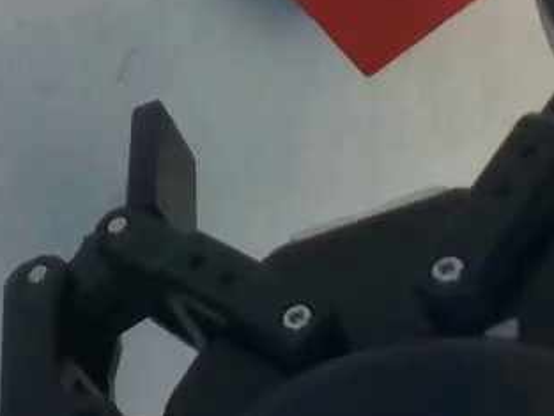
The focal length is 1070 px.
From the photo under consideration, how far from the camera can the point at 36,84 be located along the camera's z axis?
14.15 inches

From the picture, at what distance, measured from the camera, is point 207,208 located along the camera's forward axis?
39.6 cm

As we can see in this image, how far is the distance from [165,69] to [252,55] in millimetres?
30

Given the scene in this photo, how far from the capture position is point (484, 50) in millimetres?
364

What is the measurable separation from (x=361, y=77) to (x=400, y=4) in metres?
0.074

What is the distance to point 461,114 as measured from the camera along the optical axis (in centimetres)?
37.8

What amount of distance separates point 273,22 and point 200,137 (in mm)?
51

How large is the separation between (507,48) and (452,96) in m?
0.024

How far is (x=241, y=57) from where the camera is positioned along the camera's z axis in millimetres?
359

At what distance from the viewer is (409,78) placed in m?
0.368

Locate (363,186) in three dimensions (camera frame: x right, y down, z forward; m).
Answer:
(0.032, -0.008, 0.394)

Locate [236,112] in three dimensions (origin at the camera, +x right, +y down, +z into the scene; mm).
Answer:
(-14, -33, 371)

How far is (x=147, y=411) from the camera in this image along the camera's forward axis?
458 mm

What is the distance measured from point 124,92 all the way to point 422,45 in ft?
0.331

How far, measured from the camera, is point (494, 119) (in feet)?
1.249

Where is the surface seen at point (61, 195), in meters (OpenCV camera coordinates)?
(-0.079, -0.005, 0.388)

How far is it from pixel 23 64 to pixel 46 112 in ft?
0.065

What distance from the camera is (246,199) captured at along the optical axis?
395mm
